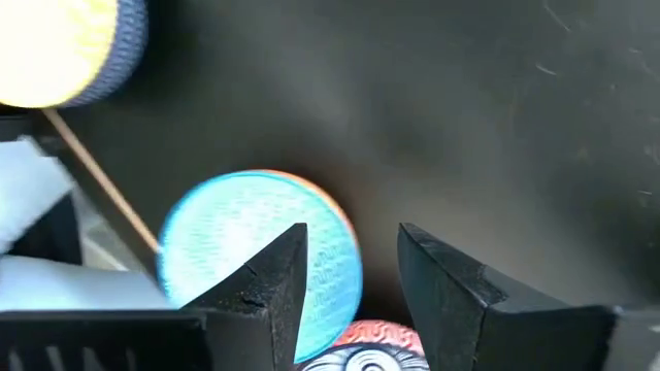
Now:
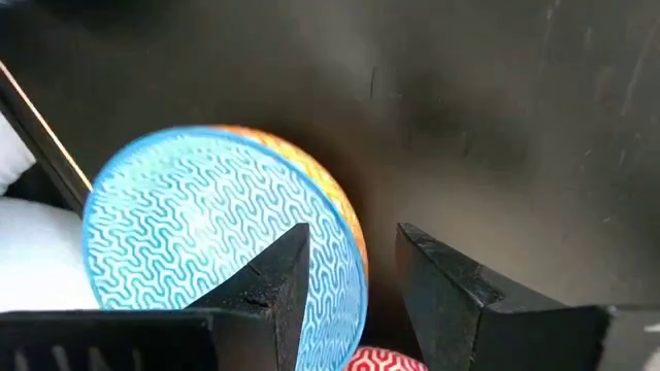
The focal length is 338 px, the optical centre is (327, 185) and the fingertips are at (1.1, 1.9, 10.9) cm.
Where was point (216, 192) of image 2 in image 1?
[244, 219]
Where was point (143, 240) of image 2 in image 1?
[194, 261]
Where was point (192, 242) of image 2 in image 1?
[227, 258]
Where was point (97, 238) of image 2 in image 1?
[165, 262]
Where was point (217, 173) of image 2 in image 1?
[245, 205]
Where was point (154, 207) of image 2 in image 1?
[201, 238]
